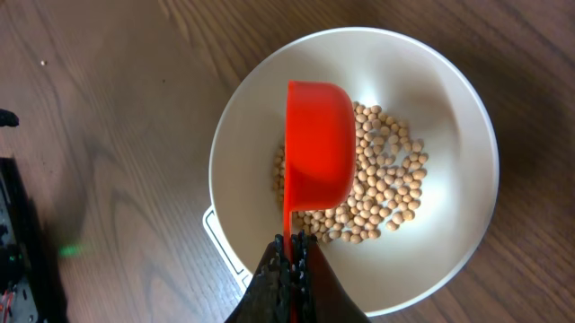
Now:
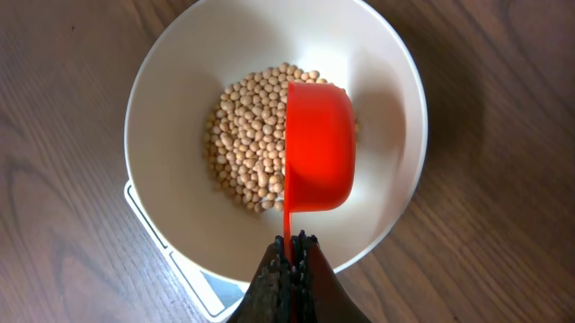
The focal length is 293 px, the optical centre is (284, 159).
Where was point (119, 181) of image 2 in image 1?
[199, 212]
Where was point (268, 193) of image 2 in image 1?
[334, 223]
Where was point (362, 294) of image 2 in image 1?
out of view
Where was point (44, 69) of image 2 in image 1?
[142, 116]
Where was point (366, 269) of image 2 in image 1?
[441, 307]
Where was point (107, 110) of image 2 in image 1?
[189, 149]
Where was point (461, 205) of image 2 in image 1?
[551, 240]
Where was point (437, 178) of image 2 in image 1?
[518, 209]
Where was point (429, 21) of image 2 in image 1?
[494, 48]
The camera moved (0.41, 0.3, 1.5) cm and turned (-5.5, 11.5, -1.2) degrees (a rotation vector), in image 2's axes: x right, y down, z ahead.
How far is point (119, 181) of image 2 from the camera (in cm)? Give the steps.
Match in image 1: (199, 212)
Lens distortion: small
With the camera's turn undone = (199, 212) rotated by (5.5, -11.5, 1.2) degrees = (131, 184)
Parallax in x = 131 − 119 = 12 px
Pixels from centre = 131 − 284 = -153 px
Depth = (focal length × move right − pixels from centre × move ahead) / parallax = (293 × 0.41 − (-153) × 1.5) / 12 = (120.13 − (-229.5)) / 12 = 349.63 / 12 = 29.1 cm
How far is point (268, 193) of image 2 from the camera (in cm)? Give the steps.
Match in image 1: (334, 223)
Lens distortion: small
With the camera's turn undone = (334, 223) rotated by (5.5, -11.5, 1.2) degrees = (273, 194)
Parallax in x = 273 − 268 = 5 px, too small to triangulate
Depth ≈ 21.1 cm
